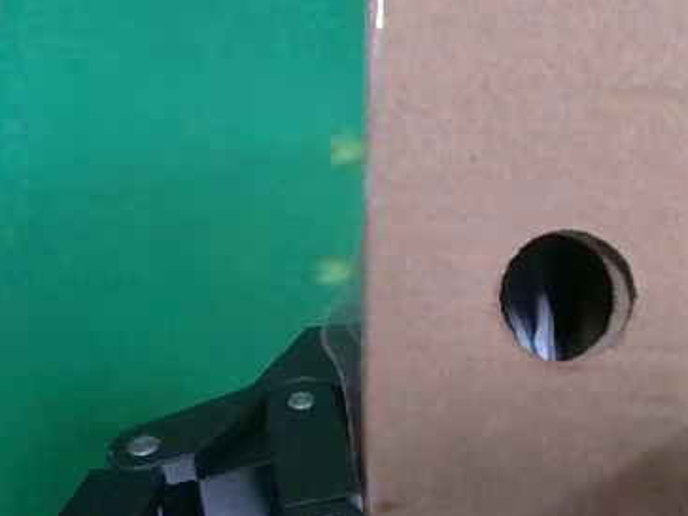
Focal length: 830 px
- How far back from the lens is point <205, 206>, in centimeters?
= 41.8
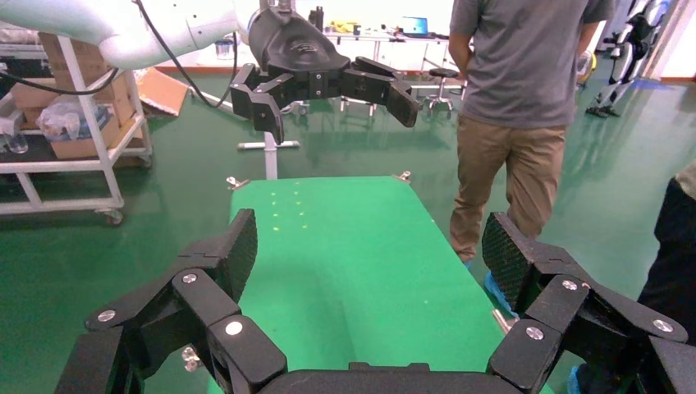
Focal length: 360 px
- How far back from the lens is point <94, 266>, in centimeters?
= 166.7
